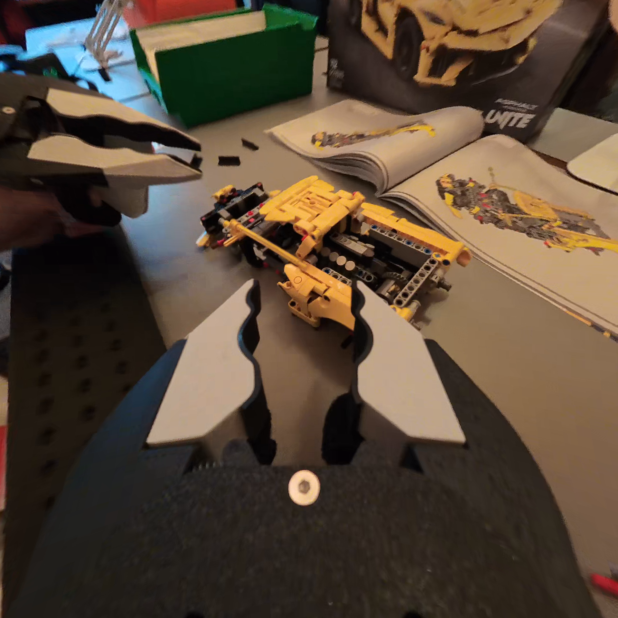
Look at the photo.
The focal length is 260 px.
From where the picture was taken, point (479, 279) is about 23.6 centimeters away.
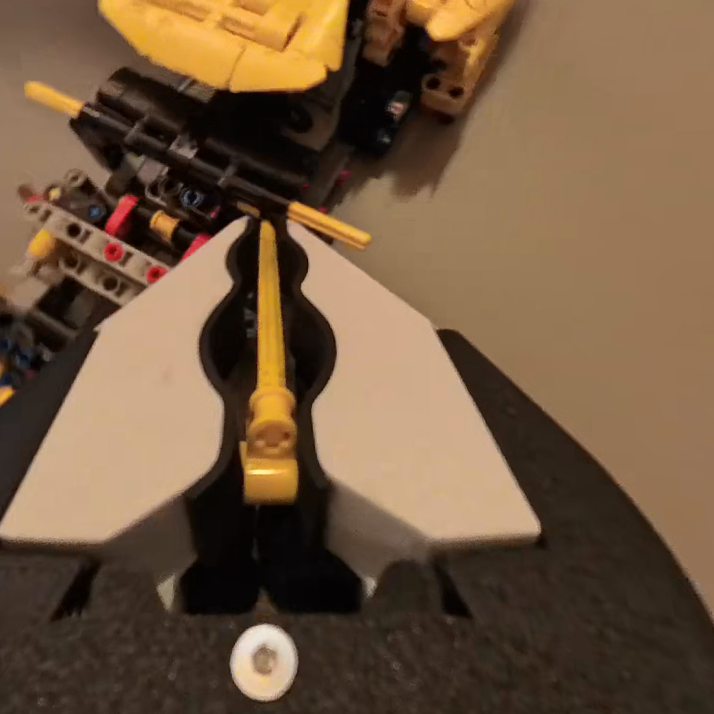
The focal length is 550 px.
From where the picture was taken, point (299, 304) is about 10.4 centimeters away.
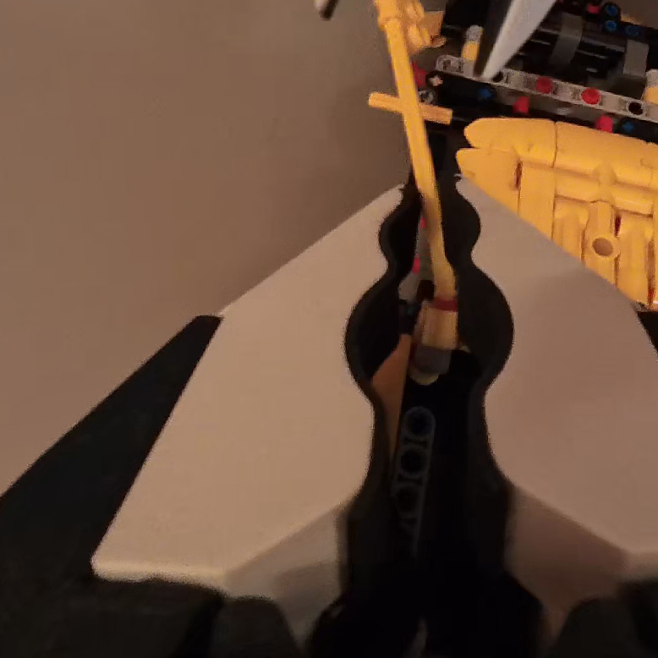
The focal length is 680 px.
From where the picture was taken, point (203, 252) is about 21.3 centimeters away.
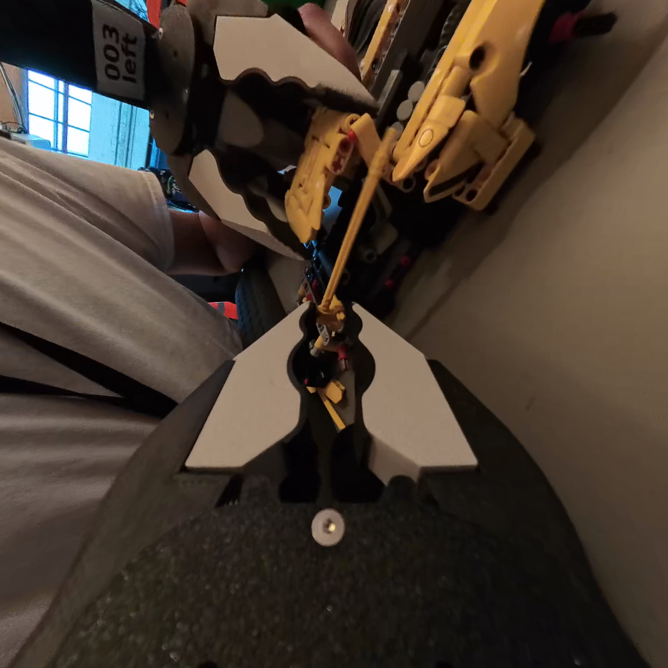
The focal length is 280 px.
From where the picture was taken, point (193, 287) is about 95.6 centimeters away.
